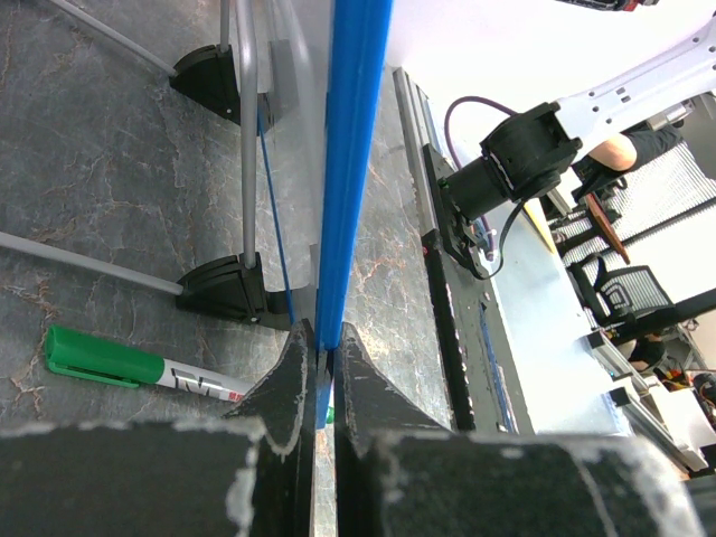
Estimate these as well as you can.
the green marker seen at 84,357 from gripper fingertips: 8.7 cm
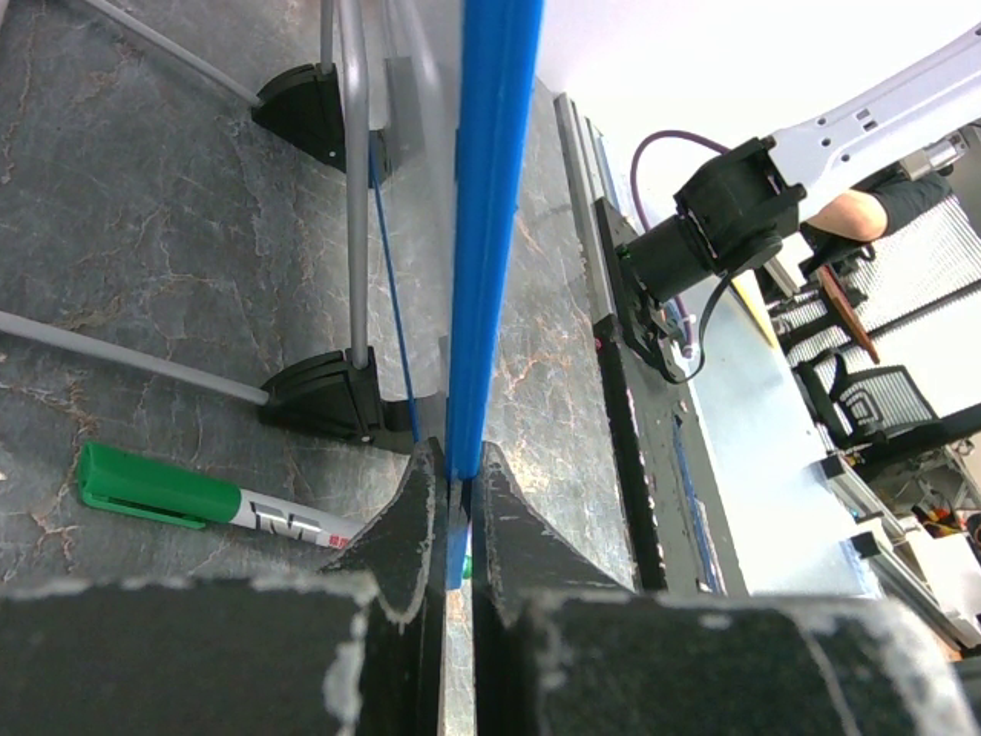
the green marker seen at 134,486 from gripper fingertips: 8.6 cm
